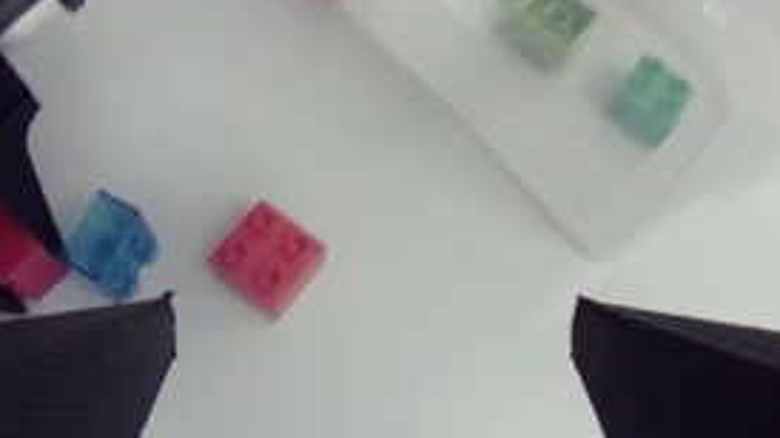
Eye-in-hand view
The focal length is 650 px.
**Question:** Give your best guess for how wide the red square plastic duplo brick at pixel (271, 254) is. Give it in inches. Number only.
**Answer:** 1.3

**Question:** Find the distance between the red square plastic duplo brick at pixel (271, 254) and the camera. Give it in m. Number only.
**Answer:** 0.233

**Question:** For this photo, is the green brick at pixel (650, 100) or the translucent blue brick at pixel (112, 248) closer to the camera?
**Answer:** green brick

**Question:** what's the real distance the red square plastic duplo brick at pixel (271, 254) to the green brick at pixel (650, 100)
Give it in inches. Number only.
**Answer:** 5.6

